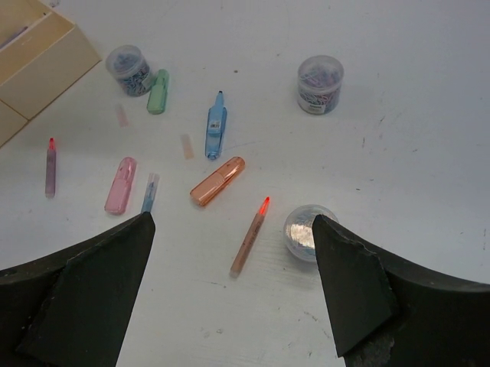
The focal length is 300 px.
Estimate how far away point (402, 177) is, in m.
0.370
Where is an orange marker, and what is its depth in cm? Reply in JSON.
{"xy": [247, 244], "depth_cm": 36.1}
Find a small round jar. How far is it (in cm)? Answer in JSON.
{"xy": [320, 73], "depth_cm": 38.8}
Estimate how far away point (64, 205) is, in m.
0.431
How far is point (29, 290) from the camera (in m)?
0.064
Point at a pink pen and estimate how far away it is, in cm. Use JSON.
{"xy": [118, 198], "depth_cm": 40.9}
